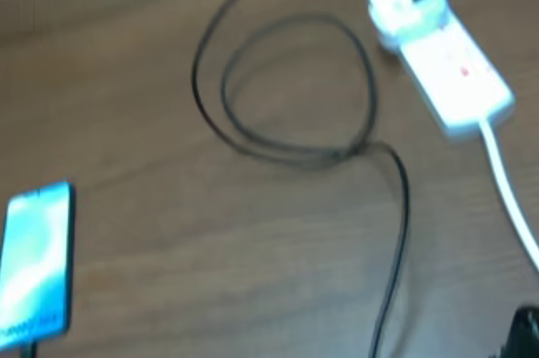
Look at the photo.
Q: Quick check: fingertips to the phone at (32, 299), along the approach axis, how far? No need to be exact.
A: 30 centimetres.
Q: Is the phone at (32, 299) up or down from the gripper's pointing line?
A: Down.
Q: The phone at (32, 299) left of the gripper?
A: Yes.
